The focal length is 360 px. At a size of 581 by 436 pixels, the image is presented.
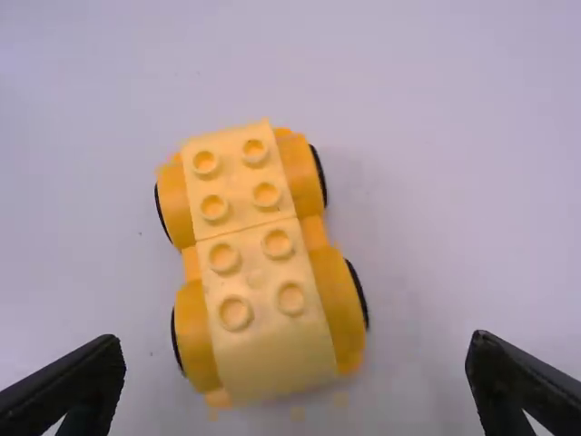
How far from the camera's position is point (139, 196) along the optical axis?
15.6 cm

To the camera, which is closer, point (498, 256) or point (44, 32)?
point (498, 256)

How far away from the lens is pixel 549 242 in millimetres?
139

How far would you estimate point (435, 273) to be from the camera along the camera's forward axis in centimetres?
13.7

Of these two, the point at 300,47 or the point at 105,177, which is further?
the point at 300,47

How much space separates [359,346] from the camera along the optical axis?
0.346 ft

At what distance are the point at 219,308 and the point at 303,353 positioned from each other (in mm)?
25

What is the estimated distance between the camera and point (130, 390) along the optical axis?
126mm

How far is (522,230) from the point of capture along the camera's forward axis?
14.2 cm

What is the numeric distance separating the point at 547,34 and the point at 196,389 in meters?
0.23

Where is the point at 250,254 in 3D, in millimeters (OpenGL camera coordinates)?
(-12, -9, -103)

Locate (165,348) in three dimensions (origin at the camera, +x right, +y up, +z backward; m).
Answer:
(-0.047, -0.047, -0.131)

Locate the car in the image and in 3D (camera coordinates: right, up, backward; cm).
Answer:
[262,300], at (-0.8, -2.1, -9.7)

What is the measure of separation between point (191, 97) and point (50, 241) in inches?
3.58

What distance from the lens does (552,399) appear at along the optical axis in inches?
2.52

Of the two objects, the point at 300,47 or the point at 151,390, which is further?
the point at 300,47

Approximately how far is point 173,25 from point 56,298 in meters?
0.15

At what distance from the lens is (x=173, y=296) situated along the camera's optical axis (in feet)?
0.46
